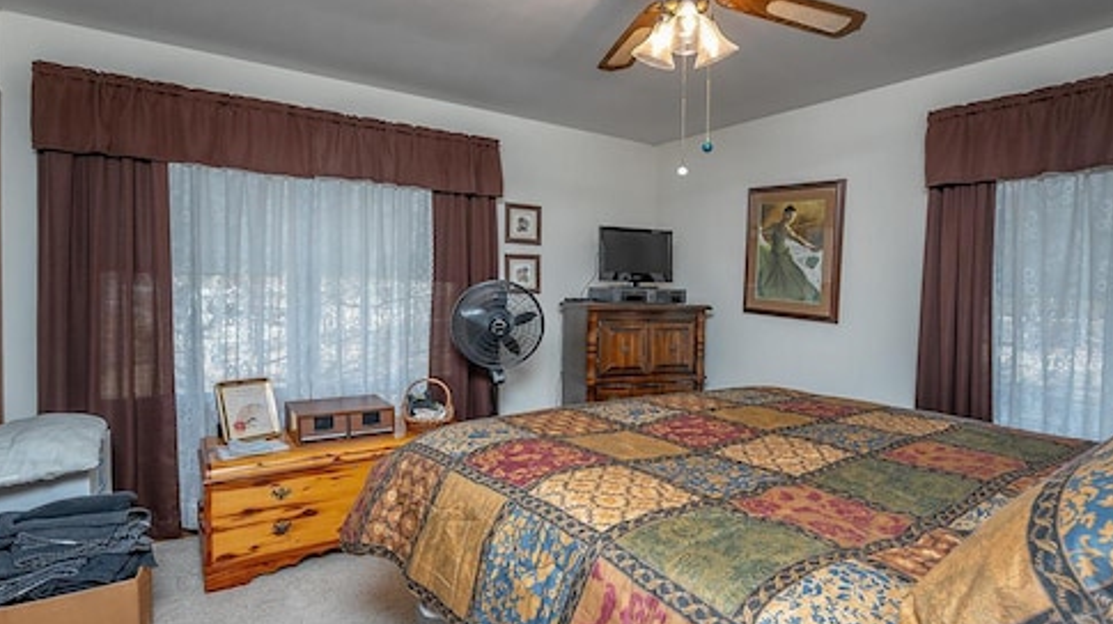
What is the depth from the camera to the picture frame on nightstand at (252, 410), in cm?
281.8
